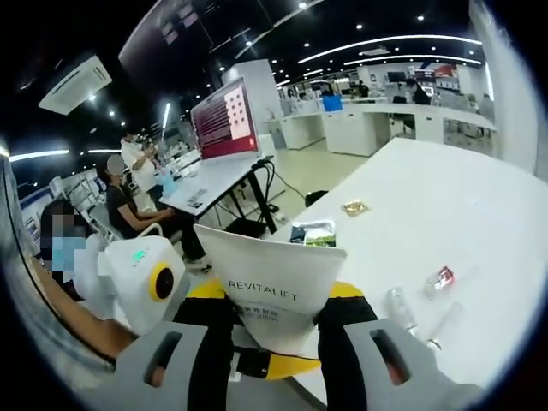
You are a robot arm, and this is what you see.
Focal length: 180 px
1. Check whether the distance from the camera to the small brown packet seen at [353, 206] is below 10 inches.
no
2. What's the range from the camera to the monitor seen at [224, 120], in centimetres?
Roughly 51.3 centimetres from the viewpoint.
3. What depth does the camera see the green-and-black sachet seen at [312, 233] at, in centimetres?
Estimated at 44.5 centimetres.
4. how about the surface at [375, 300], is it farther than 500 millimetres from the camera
no
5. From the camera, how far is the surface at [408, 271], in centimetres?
I'd estimate 26.2 centimetres.
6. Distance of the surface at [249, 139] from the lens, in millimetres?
Its depth is about 484 millimetres.
